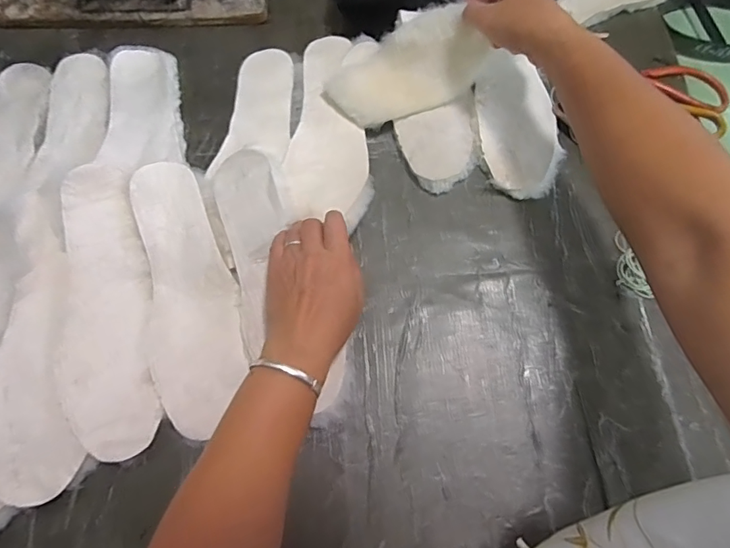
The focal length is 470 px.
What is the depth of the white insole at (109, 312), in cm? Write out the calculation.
Endpoints: (90, 163), (115, 461)
True size: about 27.3 cm
Size in pixels = sqrt((115 - 90)^2 + (461 - 163)^2) = 299 px
Depth = focal length * true size / size in pixels = 470 * 27.3 / 299 = 42.9 cm
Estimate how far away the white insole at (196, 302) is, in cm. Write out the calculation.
Endpoints: (173, 162), (204, 441)
True size: about 26.7 cm
Size in pixels = sqrt((204 - 173)^2 + (441 - 162)^2) = 281 px
Depth = focal length * true size / size in pixels = 470 * 26.7 / 281 = 44.7 cm
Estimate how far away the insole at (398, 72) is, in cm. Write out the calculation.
Endpoints: (331, 105), (464, 3)
True size: about 18.1 cm
Size in pixels = sqrt((464 - 331)^2 + (105 - 3)^2) = 168 px
Depth = focal length * true size / size in pixels = 470 * 18.1 / 168 = 50.6 cm
